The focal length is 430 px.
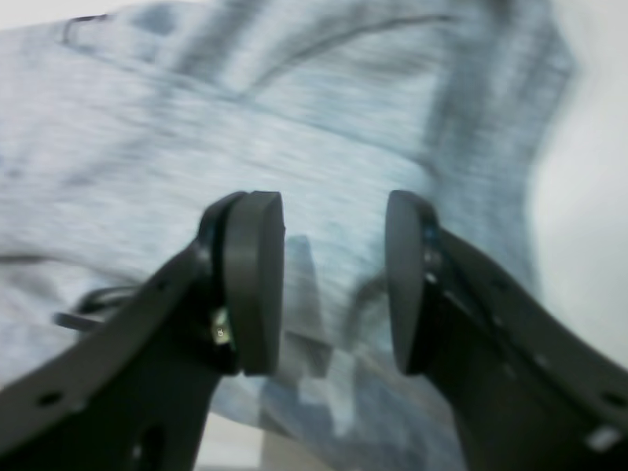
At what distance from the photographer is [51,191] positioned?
19.0cm

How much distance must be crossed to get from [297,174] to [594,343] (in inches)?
5.35

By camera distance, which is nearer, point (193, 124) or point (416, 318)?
point (416, 318)

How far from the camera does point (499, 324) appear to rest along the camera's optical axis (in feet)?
0.211

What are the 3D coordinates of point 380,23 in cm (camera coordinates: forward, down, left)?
(15.9, -7.8, -2.5)

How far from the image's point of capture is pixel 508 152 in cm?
16.5

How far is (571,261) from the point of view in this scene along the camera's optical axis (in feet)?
0.537

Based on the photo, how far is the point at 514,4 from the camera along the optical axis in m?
0.165

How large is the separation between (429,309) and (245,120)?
0.119 meters

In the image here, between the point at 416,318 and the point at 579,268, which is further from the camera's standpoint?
the point at 579,268

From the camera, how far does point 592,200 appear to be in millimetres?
162

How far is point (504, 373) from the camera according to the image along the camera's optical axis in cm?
6.2

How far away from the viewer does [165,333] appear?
7.3 cm

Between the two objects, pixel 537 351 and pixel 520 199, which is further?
pixel 520 199

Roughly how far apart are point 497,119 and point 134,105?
14.5 centimetres

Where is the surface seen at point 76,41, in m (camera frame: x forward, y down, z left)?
(0.192, -0.081, 0.098)

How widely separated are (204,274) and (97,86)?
0.461ft
